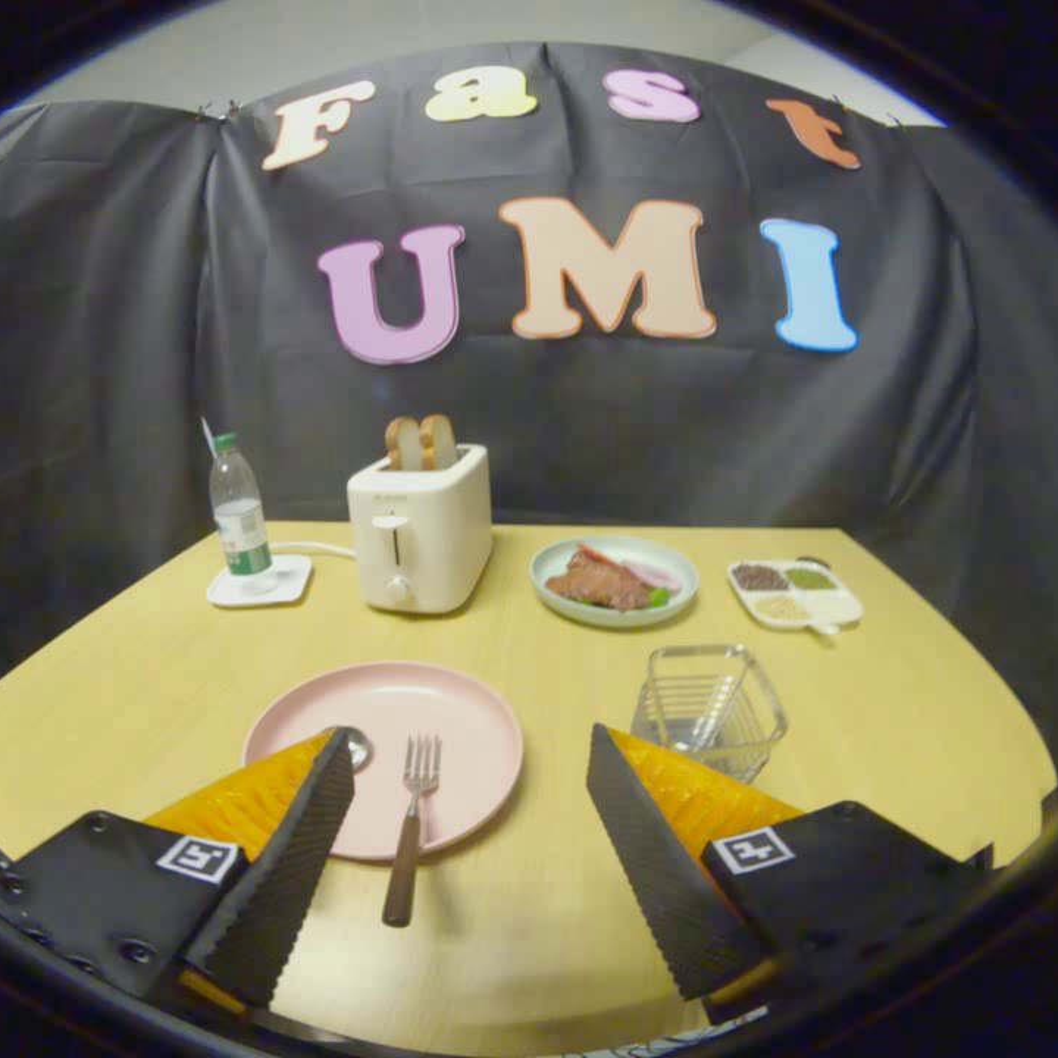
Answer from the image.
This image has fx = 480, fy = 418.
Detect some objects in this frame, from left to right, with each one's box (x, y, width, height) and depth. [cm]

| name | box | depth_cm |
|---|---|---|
| white coaster | [207, 554, 106, 54] | 65.6 |
| plastic bottle | [209, 432, 69, 163] | 54.2 |
| pink plate | [242, 661, 281, 199] | 39.0 |
| colorful letter | [317, 225, 147, 139] | 77.8 |
| white toaster | [347, 444, 145, 169] | 49.7 |
| bread slice | [419, 414, 38, 56] | 56.9 |
| colorful letter | [498, 197, 218, 141] | 66.6 |
| white divided dish | [529, 536, 170, 91] | 63.3 |
| plate of meat | [530, 536, 169, 91] | 53.0 |
| white divided dish | [727, 560, 136, 73] | 46.6 |
| colorful letter | [760, 219, 98, 134] | 63.9 |

